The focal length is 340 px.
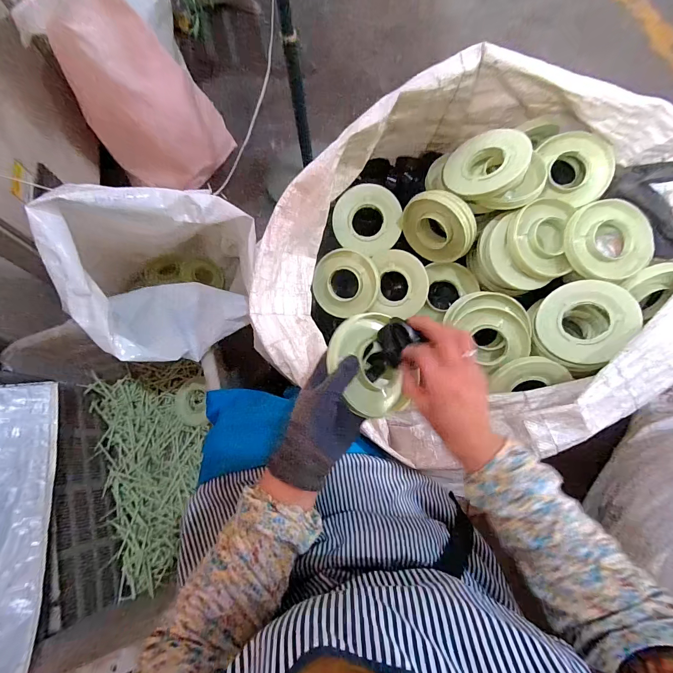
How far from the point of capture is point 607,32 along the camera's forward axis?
171.5 centimetres

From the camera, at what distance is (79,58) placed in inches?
30.30

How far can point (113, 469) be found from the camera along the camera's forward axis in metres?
0.849

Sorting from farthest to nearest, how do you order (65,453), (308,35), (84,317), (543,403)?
(308,35)
(65,453)
(84,317)
(543,403)

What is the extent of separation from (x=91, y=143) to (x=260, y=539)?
4.265 feet

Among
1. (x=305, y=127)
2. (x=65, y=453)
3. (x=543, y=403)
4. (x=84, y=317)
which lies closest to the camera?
(x=543, y=403)

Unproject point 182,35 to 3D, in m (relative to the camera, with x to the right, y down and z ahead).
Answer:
(-0.576, -1.123, 1.252)

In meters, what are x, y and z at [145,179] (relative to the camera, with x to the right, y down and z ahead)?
(-0.652, -0.538, 1.148)

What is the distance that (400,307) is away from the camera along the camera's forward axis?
633 mm

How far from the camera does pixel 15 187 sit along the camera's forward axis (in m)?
0.734

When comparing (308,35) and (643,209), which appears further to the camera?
(308,35)

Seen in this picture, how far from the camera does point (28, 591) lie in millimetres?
587

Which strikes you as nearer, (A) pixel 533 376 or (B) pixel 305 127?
(A) pixel 533 376

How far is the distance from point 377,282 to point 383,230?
10.0cm

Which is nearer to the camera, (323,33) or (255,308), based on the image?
(255,308)

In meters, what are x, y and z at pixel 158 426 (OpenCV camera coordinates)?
(-0.483, 0.244, 0.912)

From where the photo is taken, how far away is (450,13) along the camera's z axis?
1.537 metres

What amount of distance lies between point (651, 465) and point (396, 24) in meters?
1.899

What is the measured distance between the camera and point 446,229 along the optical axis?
0.582 m

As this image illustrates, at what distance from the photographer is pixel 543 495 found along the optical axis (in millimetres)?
316

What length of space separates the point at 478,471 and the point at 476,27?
2011mm

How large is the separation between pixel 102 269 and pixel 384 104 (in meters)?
0.792

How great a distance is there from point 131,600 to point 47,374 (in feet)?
1.815
